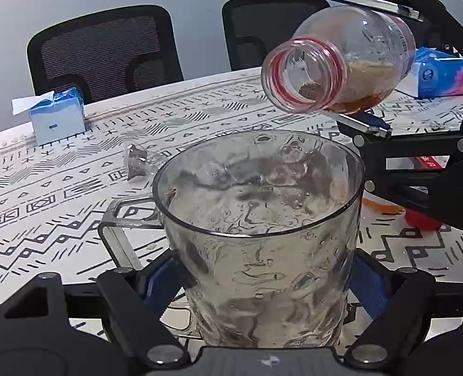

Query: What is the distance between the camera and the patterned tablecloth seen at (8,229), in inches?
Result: ~13 in.
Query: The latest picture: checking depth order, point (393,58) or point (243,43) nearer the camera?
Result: Point (393,58).
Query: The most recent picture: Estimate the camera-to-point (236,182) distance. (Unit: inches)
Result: ~6 in.
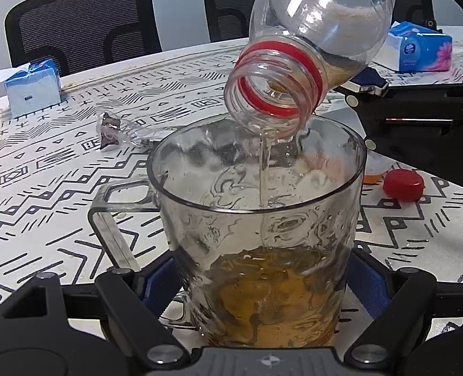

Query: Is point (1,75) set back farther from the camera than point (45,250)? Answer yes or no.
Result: Yes.
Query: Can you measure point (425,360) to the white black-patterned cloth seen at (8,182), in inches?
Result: ~16 in.
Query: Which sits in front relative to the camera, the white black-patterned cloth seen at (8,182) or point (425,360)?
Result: Point (425,360).
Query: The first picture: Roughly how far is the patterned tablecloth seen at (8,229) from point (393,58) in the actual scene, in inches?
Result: ~15 in.
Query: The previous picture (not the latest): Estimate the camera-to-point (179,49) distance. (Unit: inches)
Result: ~65 in.
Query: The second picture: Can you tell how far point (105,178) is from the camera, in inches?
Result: ~13 in.
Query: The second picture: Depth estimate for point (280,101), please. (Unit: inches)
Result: ~5 in.
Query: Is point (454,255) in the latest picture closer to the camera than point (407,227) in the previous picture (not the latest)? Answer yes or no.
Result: Yes.
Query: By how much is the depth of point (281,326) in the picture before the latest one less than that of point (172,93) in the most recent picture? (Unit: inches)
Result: 16 in.
